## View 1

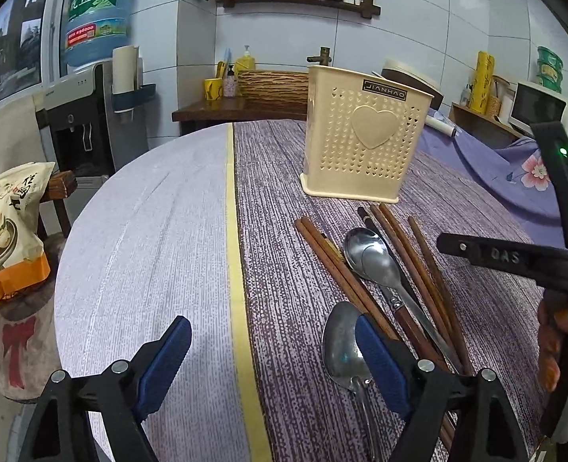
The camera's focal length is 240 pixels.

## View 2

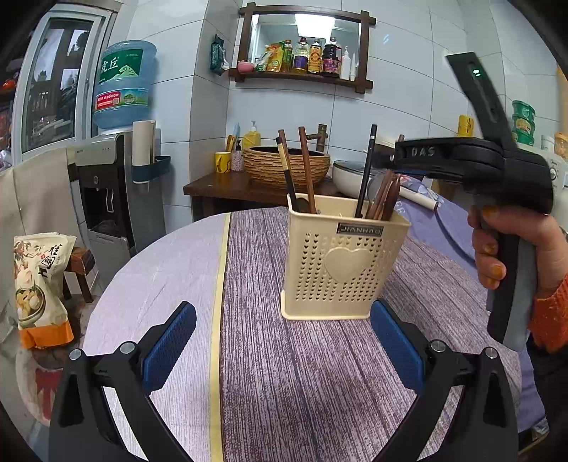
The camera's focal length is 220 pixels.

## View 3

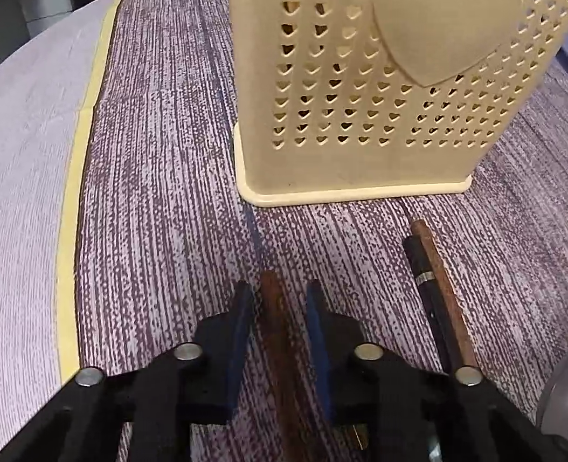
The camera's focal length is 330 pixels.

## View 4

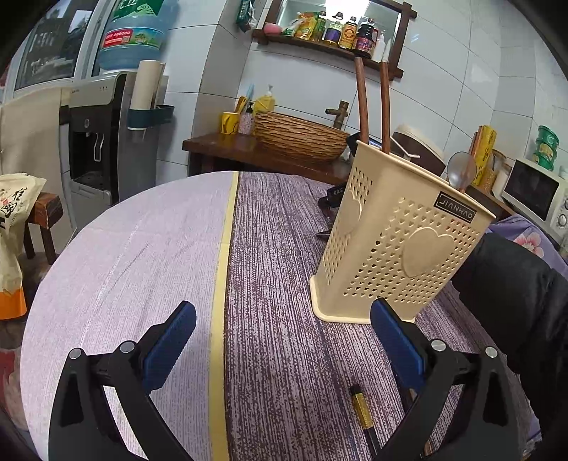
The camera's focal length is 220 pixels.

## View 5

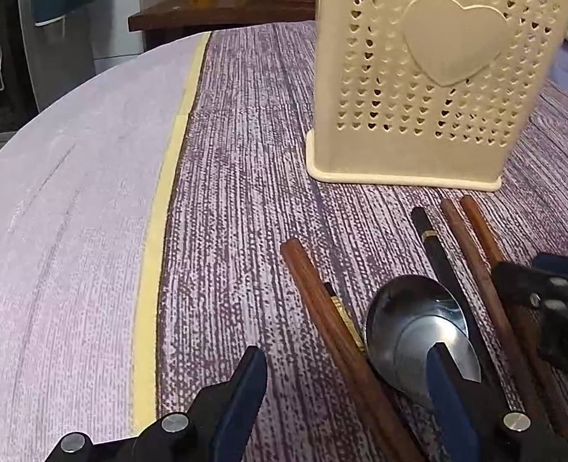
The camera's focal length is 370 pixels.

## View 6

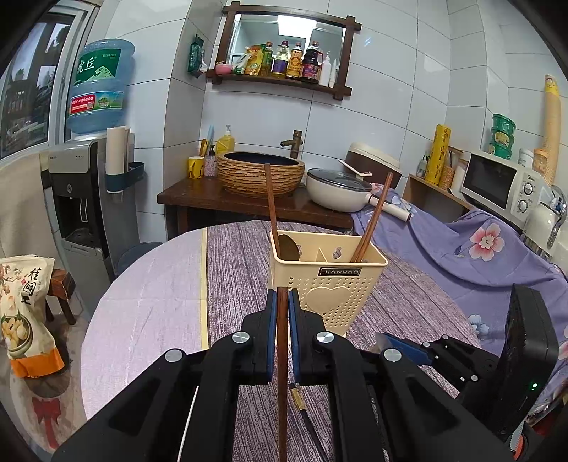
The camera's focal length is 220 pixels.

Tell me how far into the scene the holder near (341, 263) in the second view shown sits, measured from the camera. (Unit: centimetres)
That's 23.8 cm.

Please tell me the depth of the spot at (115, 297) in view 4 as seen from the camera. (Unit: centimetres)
Around 14.6 cm.

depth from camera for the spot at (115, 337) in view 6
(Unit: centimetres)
That's 23.1 cm.

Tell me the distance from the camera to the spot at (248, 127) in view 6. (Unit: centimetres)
I'd estimate 106.0 cm.

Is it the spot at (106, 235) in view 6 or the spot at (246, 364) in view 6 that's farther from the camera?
The spot at (106, 235) in view 6 is the farther one.

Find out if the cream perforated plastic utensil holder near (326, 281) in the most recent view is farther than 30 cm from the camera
no

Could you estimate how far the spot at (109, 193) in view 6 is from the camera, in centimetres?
61.2 cm or so.

